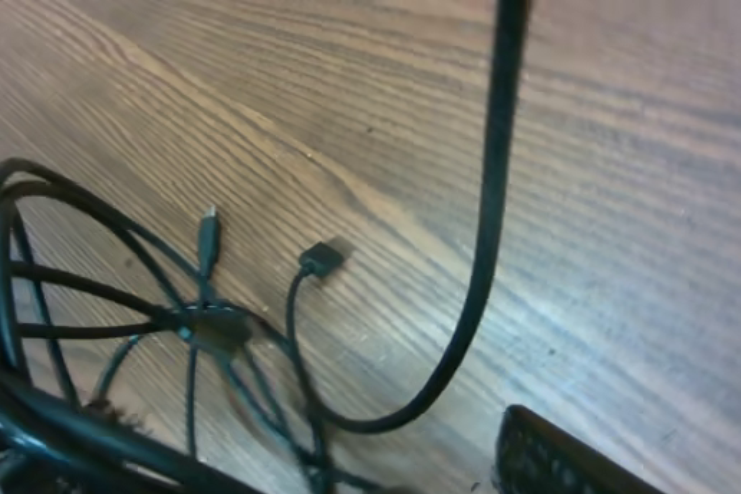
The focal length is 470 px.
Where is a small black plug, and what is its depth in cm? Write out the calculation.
Position in the image: (319, 259)
Edge pixels: (305, 270), (336, 250)
Size in the image = √((336 - 305)² + (270 - 250)²) = 37 px
True size ≈ 1.9 cm
Distance = focal length × true size / size in the image = 470 × 1.9 / 37 = 24.1 cm
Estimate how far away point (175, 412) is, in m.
0.24
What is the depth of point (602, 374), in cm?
19.4
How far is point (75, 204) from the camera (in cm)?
28.7
